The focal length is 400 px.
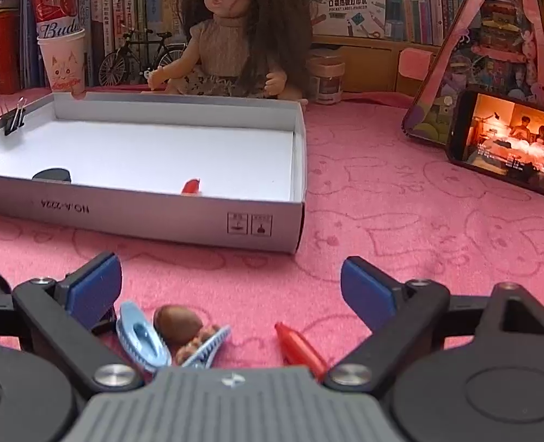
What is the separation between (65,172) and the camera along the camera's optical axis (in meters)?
0.30

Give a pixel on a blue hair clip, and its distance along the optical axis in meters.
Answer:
(141,334), 0.175 meters

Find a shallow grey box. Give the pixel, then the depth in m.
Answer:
(130,207), 0.239 m

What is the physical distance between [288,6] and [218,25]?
0.10 metres

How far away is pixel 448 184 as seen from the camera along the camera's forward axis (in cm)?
34.8

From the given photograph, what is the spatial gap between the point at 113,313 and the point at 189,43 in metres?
0.45

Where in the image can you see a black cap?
[52, 175]

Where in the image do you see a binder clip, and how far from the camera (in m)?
[11, 122], 0.352 m

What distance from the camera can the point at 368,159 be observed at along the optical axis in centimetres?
38.9

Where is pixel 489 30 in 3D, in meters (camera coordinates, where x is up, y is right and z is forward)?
(0.190, 0.238, 0.351)

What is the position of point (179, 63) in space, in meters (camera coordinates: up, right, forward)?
(0.213, -0.125, 0.511)

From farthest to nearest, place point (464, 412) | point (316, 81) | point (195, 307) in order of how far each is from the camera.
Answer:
point (316, 81), point (195, 307), point (464, 412)

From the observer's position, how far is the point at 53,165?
33.4cm

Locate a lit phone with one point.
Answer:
(525,146)

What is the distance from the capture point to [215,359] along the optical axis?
0.18m

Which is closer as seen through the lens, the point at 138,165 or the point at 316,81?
the point at 138,165

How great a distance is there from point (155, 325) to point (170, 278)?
4.8 centimetres

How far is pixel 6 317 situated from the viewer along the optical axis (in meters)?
0.08

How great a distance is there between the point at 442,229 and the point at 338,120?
25.1 cm

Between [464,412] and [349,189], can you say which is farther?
[349,189]

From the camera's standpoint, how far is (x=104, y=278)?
11.3 cm

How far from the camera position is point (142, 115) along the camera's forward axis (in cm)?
44.0

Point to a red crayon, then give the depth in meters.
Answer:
(297,347), 0.178 meters
